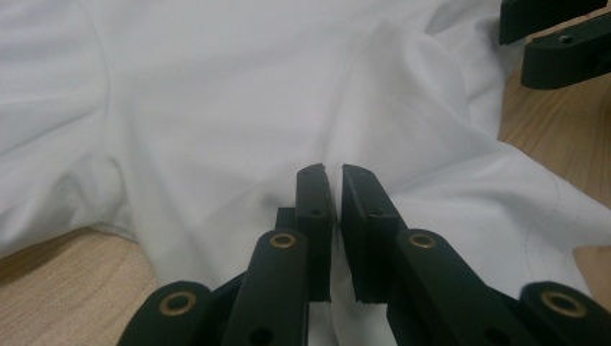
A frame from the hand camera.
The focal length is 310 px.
| depth at the T-shirt at (216, 108) | 11.0 cm |
| farther of the surface at (604, 227) and the surface at (324, 315) | The surface at (604, 227) |
| the surface at (97, 273) camera depth | 9.0 cm |
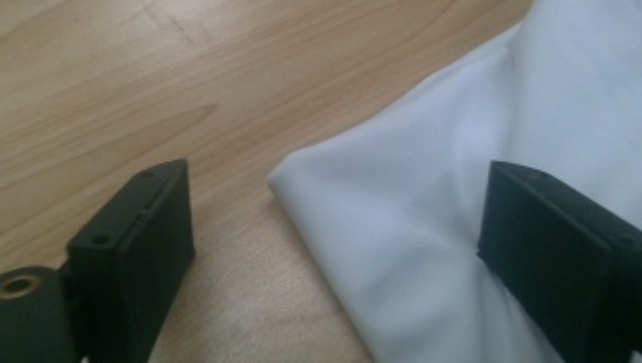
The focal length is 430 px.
| depth at the surface at (12, 182) | 10.8 cm |
| farther of the surface at (214, 88) and the surface at (118, 208) | The surface at (214, 88) |
| the surface at (0, 22) camera depth | 13.4 cm |
